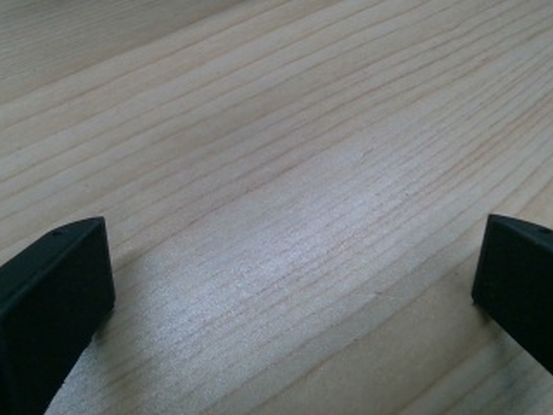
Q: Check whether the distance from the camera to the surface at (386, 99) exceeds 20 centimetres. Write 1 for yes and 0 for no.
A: 0
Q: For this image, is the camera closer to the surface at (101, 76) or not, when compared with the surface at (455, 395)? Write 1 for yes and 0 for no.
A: 0
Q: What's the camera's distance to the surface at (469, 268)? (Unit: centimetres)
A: 11.7 centimetres
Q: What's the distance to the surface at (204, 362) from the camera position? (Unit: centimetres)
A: 10.4 centimetres
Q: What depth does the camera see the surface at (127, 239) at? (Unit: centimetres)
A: 11.8 centimetres
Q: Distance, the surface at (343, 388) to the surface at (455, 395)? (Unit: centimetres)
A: 3.0 centimetres
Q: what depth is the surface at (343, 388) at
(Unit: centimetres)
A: 10.3 centimetres
